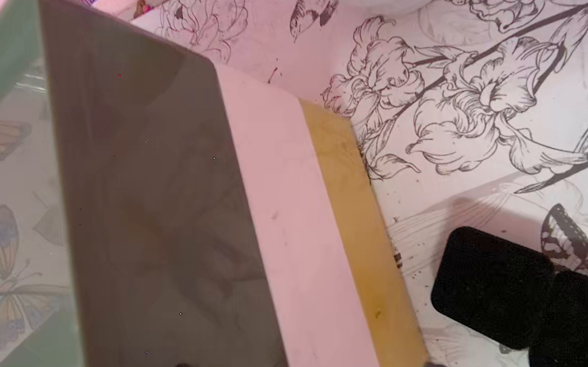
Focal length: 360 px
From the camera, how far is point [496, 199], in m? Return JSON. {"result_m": 0.230}
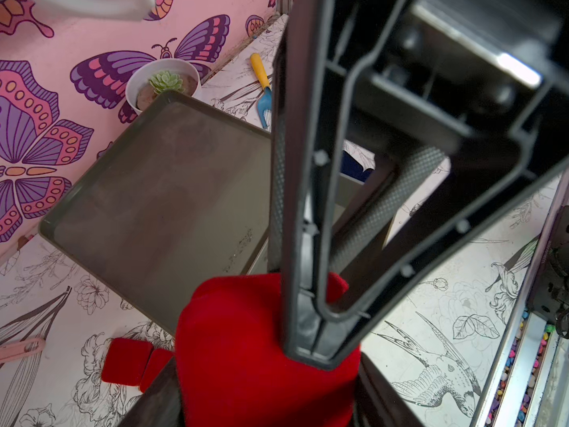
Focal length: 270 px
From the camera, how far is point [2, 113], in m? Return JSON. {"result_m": 0.377}
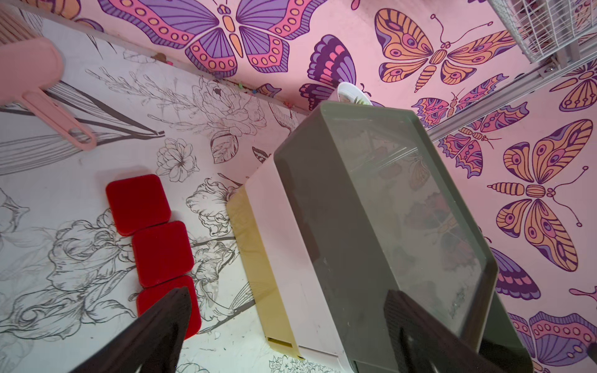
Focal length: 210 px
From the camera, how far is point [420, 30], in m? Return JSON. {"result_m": 0.409}
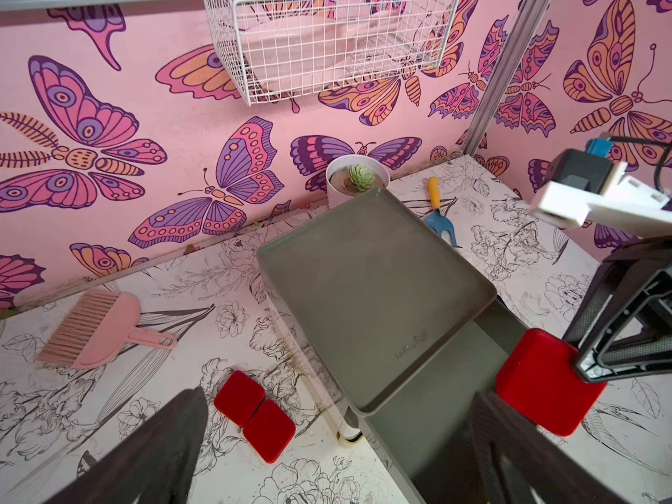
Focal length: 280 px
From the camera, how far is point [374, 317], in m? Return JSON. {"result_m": 0.287}
